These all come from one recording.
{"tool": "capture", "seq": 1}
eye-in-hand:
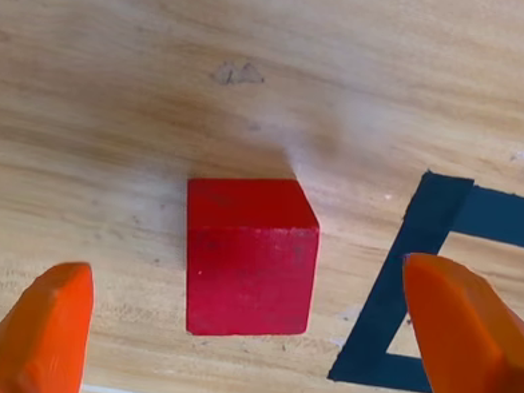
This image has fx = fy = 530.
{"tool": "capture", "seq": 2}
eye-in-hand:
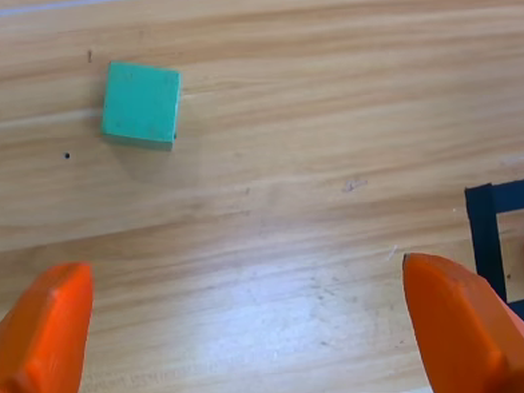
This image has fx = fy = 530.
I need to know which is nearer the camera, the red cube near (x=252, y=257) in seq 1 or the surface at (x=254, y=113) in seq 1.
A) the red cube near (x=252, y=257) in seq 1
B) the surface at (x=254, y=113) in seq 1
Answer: A) the red cube near (x=252, y=257) in seq 1
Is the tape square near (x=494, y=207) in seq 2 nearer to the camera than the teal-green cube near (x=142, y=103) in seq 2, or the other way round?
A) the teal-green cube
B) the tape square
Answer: A) the teal-green cube
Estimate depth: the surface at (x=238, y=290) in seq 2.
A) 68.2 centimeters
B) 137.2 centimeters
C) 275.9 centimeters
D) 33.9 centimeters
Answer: D) 33.9 centimeters
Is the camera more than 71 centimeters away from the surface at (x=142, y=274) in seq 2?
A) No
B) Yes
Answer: A) No
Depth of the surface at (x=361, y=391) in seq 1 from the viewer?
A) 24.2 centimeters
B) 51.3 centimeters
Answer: A) 24.2 centimeters
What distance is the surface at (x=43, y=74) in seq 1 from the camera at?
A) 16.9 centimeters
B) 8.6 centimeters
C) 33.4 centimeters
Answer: A) 16.9 centimeters
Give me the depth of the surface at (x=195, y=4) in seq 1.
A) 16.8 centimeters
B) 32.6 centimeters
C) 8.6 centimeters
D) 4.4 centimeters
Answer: A) 16.8 centimeters
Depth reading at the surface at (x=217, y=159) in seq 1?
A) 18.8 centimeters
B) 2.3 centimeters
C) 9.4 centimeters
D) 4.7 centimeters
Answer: A) 18.8 centimeters
